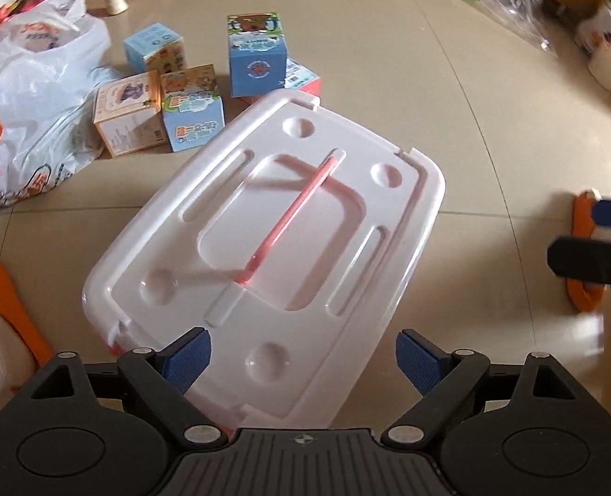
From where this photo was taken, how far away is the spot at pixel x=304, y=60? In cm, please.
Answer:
55.7 cm.
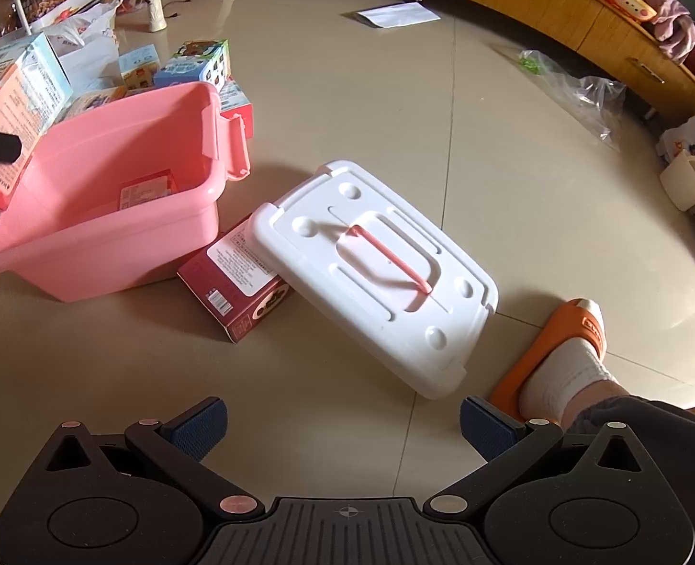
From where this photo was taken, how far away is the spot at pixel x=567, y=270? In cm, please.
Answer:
49.6 cm.
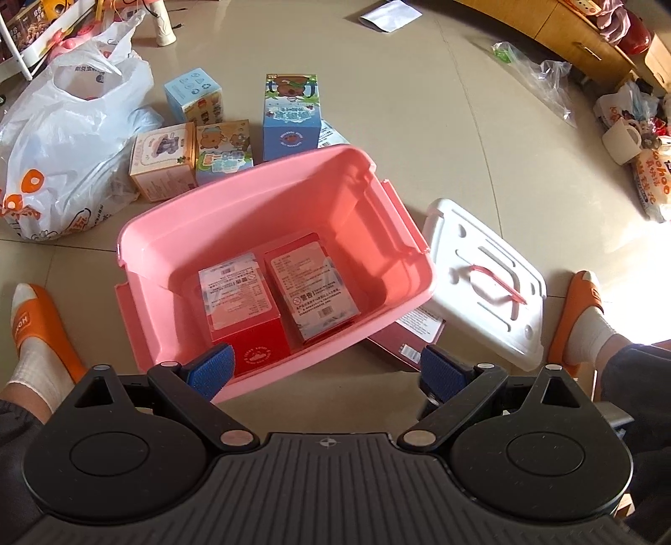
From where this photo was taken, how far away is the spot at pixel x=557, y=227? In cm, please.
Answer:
54.7 cm.
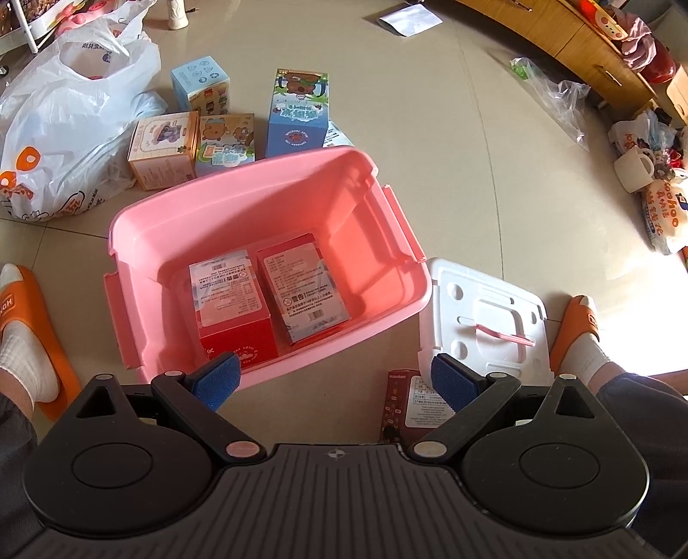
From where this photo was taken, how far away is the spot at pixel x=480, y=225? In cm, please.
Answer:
52.6 cm.
